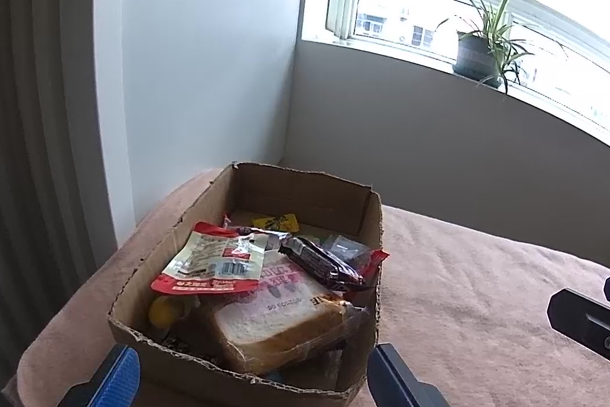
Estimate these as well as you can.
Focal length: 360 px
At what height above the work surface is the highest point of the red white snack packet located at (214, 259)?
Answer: 53 mm
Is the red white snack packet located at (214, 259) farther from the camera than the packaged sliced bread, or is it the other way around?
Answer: the red white snack packet
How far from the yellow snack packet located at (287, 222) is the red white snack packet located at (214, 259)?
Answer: 136 mm
